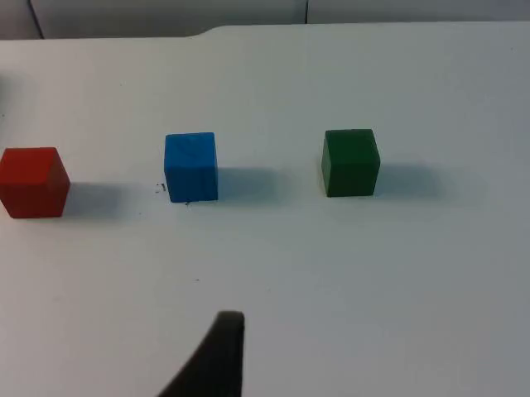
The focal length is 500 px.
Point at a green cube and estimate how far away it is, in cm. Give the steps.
Position in the image: (349, 162)
Edge pixels: (350, 129), (350, 196)
Size in the image = 196 − 129 = 67 px
Real size ≈ 6.8 cm
Depth = focal length × real size / size in the image = 500 × 6.8 / 67 = 50.7 cm
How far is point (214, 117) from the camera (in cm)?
61.6
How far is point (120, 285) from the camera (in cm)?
45.7
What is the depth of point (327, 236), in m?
0.49
